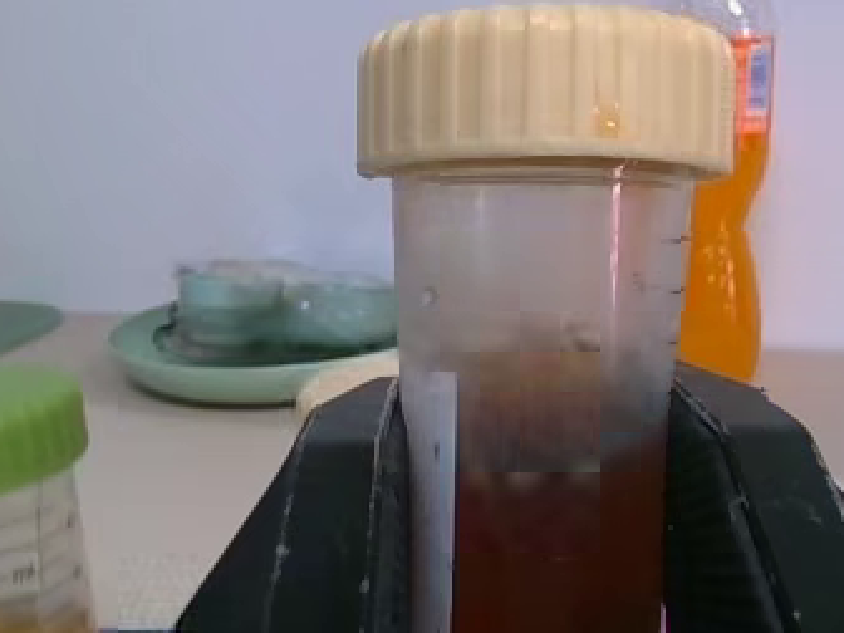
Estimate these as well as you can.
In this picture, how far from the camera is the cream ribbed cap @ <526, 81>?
Roughly 0.075 m.
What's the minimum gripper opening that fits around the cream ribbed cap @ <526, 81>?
0.011 m wide.
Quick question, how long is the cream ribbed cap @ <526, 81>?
I'd say 0.032 m.
